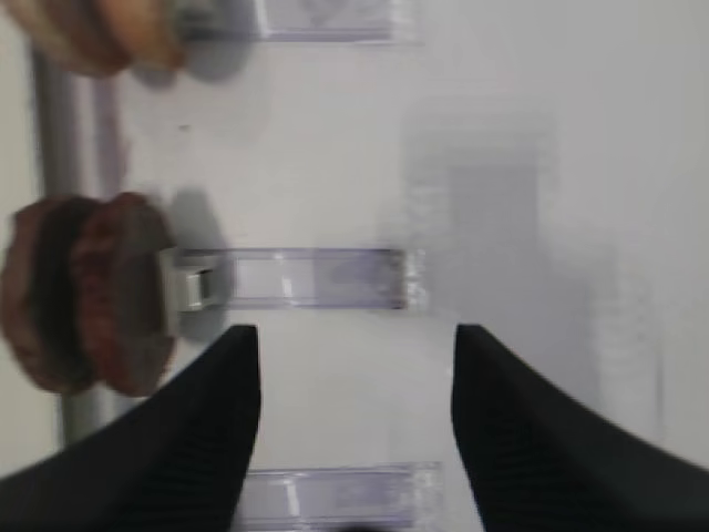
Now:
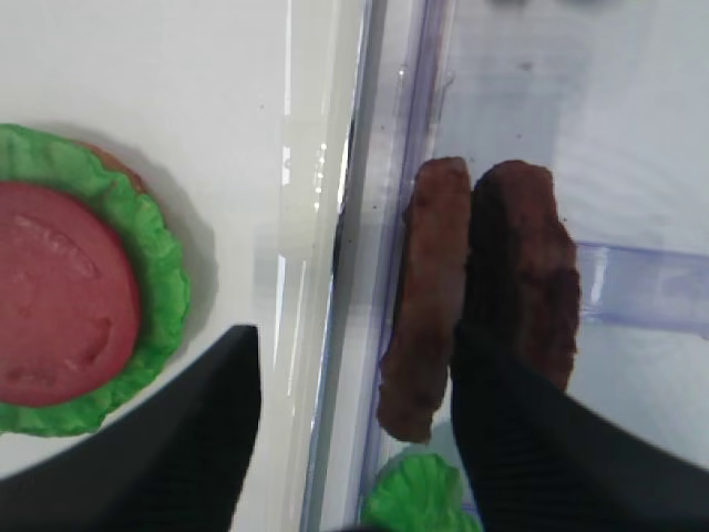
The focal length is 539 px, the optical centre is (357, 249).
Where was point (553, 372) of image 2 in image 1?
[91, 322]
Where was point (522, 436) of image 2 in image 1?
on the gripper
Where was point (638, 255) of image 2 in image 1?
[300, 253]
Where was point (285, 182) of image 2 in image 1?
hidden
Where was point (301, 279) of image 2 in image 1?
hidden
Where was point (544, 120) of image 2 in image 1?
[206, 162]
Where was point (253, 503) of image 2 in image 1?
hidden
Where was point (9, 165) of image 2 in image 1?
out of view
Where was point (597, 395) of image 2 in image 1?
[294, 367]
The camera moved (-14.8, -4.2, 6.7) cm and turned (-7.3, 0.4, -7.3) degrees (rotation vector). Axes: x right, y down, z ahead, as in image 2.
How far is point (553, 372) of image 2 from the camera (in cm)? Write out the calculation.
Same point in image 1: (91, 322)
Lens distortion: small
With the camera's turn undone = (91, 322) rotated by (7.3, -0.4, 7.3) degrees = (85, 219)
Disparity in x = 85 - 553 = -468 px
Pixels from centre = 85 - 357 = -272 px
Depth = (focal length · move right - pixels from centre · move ahead) / disparity = (539 · (-14.8) - (-272) · 6.7) / (-468) = (-7977.2 - (-1822.4)) / (-468) = -6154.8 / (-468) = 13.2 cm
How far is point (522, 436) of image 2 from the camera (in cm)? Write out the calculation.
Same point in image 1: it moves with the camera, so can't triangulate
Depth ≈ 8.0 cm
